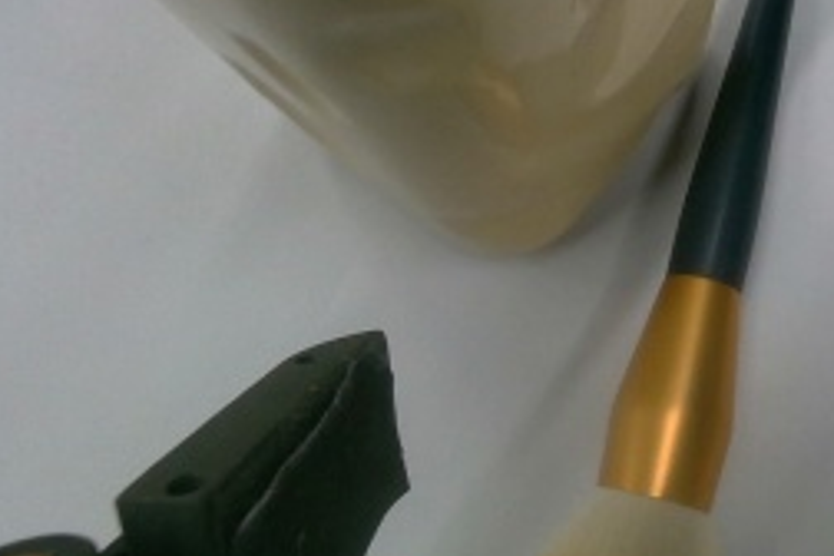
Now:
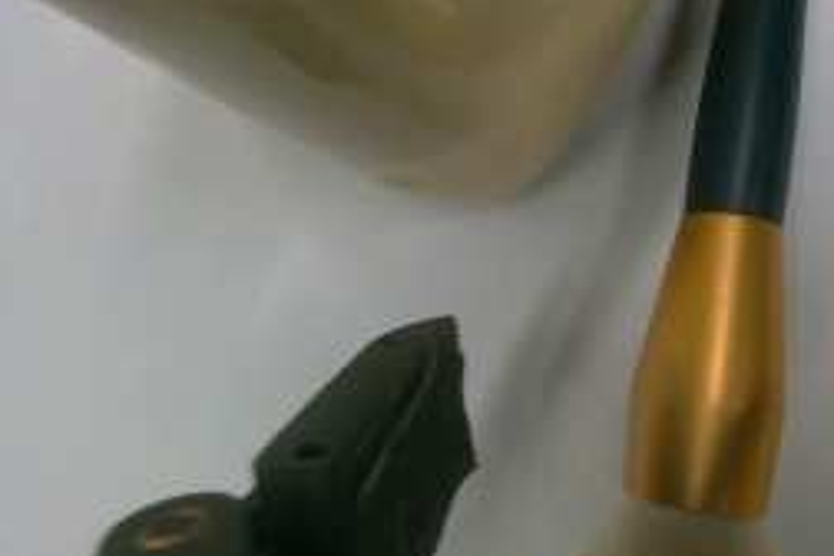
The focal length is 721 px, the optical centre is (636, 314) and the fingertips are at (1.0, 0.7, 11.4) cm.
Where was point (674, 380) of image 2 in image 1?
[646, 397]
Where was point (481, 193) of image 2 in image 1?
[512, 245]
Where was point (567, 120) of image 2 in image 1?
[584, 196]
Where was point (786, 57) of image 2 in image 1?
[754, 165]
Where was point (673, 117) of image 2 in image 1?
[666, 203]
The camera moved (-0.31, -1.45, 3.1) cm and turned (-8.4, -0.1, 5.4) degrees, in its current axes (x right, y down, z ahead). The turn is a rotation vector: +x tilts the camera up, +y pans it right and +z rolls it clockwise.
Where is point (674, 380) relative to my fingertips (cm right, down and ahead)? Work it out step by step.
In image 1: (646, 397)
Lens distortion: small
Corrected for the turn = (646, 397) rotated by (8.4, 0.1, -5.4) degrees = (650, 290)
Disparity in y = 290 - 380 = -90 px
Pixels from centre = 290 - 314 = -24 px
Depth = (focal length × move down - pixels from centre × move ahead) / disparity = (721 × (-1.45) - (-24) × 3.1) / (-90) = (-1045.45 - (-74.4)) / (-90) = -971.05 / (-90) = 10.8 cm
Right of the camera = (x - centre x) × depth / focal length = (674 - 636) × 10.8 / 721 = 0.6 cm
Down from the camera = (y - centre y) × depth / focal length = (380 - 314) × 10.8 / 721 = 1.0 cm
From the fingertips = (right, down, depth) - fingertips = (0.6, 1.0, 10.8) - (1.0, 0.7, 11.4) = (-0.4, 0.3, -0.6) cm
Between the fingers? yes
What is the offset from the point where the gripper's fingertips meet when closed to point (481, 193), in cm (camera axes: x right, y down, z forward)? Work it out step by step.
In image 1: (512, 245)
Lens distortion: small
Corrected for the turn = (512, 245) rotated by (8.4, 0.1, -5.4) degrees = (499, 149)
Disparity in y = 149 - 193 = -44 px
Pixels from centre = 149 - 314 = -165 px
Depth = (focal length × move down - pixels from centre × move ahead) / disparity = (721 × (-1.45) - (-165) × 3.1) / (-44) = (-1045.45 - (-511.5)) / (-44) = -533.95 / (-44) = 12.1 cm
Right of the camera = (x - centre x) × depth / focal length = (481 - 636) × 12.1 / 721 = -2.6 cm
Down from the camera = (y - centre y) × depth / focal length = (193 - 314) × 12.1 / 721 = -2.0 cm
From the fingertips = (right, down, depth) - fingertips = (-2.6, -2.0, 12.1) - (1.0, 0.7, 11.4) = (-3.6, -2.7, 0.7) cm
Between the fingers? no
